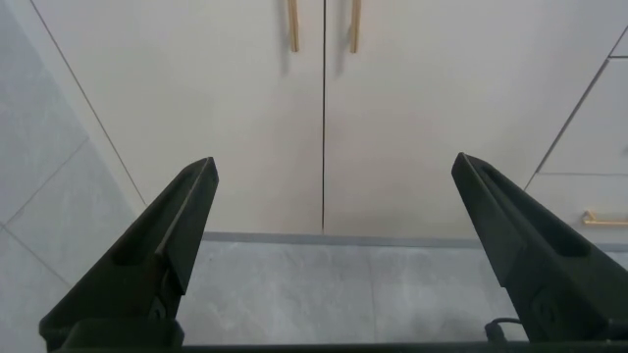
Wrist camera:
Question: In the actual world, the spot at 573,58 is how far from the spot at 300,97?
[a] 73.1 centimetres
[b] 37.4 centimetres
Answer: [b] 37.4 centimetres

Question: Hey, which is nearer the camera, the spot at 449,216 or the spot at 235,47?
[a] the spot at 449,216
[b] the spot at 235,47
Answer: [b] the spot at 235,47

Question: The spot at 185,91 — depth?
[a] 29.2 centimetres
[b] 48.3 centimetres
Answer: [b] 48.3 centimetres

